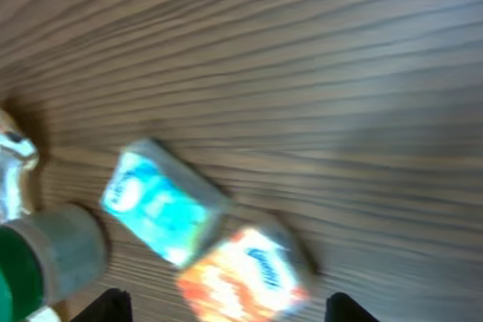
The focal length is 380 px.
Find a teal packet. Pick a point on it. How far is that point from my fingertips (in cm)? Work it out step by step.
Where the fingertips would meet: pixel (234, 311), depth: about 9.5 cm
Teal packet: pixel (161, 199), depth: about 22.6 cm
Ahead = object depth - fingertip depth = 22.6 - 9.5 = 13.1 cm
Right of the fingertips: about -4.3 cm
Down from the fingertips: about -1.8 cm
Straight-line distance = sqrt(ahead^2 + right^2 + down^2) = sqrt(13.1^2 + (-4.3)^2 + (-1.8)^2) = 13.9 cm
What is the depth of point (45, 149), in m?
0.31
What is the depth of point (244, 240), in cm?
21.2
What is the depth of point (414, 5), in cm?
17.7
